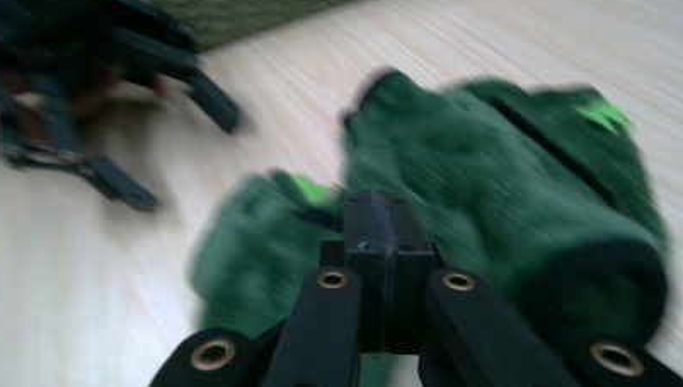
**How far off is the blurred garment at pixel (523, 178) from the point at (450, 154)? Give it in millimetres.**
35 mm

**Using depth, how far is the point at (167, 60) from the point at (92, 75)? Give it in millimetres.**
59 mm

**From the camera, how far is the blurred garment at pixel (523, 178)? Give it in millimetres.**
142 mm

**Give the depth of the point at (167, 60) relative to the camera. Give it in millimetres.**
218 mm

